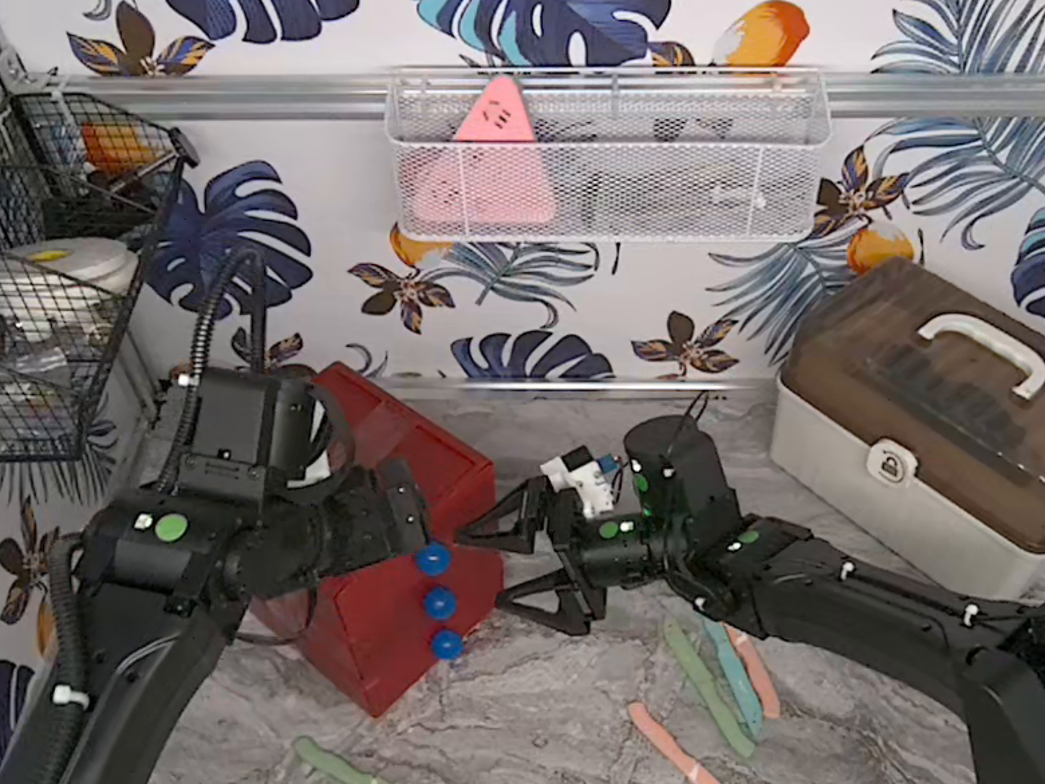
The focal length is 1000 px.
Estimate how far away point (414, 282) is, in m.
1.167
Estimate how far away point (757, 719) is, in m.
0.961
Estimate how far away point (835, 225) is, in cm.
109.6
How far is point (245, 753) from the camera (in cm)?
94.1
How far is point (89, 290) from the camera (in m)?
0.819
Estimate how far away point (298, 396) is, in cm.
57.6
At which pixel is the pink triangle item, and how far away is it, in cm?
(492, 184), 89.4 cm
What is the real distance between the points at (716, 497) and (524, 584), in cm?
21.5
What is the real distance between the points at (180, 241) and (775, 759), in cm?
83.9
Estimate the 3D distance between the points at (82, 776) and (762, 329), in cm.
95.7
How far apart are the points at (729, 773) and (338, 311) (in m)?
0.697
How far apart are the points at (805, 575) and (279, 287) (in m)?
0.773
